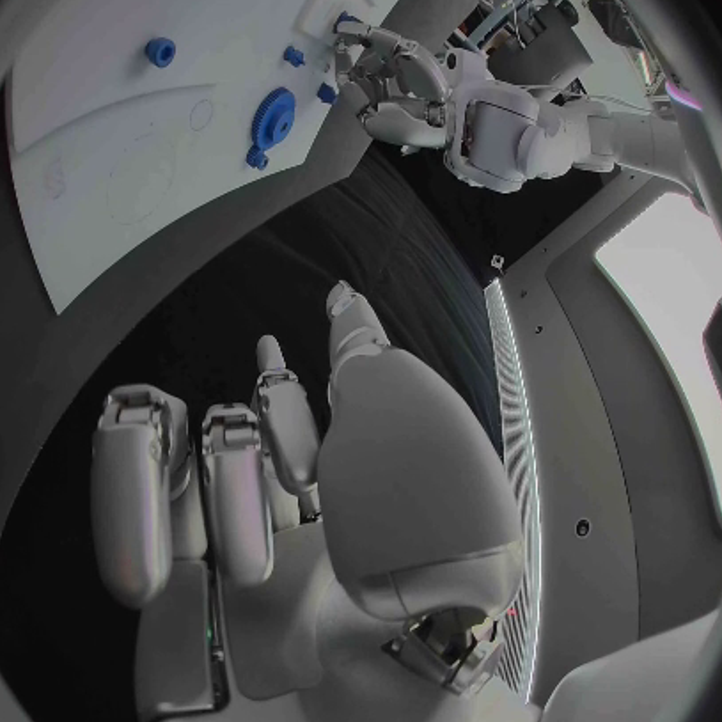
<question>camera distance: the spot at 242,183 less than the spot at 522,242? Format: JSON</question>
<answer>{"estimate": true}</answer>
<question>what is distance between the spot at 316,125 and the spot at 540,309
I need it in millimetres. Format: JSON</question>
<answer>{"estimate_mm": 2448}</answer>
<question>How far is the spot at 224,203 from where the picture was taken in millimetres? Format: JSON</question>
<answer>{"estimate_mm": 249}</answer>
